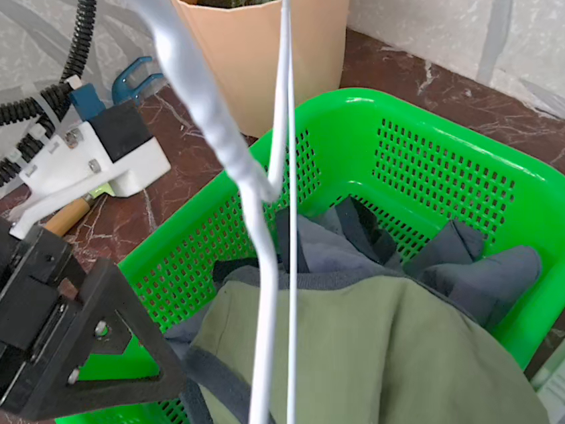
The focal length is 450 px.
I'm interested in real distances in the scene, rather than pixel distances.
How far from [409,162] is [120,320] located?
1.046ft

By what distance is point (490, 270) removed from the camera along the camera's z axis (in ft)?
1.054

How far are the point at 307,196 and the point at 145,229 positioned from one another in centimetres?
19.0

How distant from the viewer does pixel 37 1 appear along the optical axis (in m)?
0.556

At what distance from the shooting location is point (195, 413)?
28.0 centimetres

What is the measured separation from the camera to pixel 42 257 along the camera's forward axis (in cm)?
18.8

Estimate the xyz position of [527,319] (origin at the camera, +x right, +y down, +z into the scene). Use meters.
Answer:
(0.153, 0.062, 0.299)

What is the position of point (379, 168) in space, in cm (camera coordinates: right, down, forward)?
(9.7, -4.3, 47.5)

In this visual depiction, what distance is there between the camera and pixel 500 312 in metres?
0.320

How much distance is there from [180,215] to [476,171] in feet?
0.838

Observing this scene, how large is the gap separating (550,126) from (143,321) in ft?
1.597

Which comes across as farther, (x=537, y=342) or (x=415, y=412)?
(x=537, y=342)

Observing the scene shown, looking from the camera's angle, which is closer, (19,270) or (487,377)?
(19,270)

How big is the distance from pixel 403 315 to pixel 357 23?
546mm

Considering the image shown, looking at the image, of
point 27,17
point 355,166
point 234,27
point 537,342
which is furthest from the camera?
point 27,17

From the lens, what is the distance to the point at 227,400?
273 mm

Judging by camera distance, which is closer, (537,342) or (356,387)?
(356,387)

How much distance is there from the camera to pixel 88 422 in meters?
0.301

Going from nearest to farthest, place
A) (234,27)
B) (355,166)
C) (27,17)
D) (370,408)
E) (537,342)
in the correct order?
(370,408) < (537,342) < (234,27) < (355,166) < (27,17)

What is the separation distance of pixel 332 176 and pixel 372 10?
0.298 meters

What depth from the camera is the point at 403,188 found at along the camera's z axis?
18.39 inches

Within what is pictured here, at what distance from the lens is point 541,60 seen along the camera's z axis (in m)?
0.523

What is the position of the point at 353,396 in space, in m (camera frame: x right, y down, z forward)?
(0.034, 0.086, 0.233)
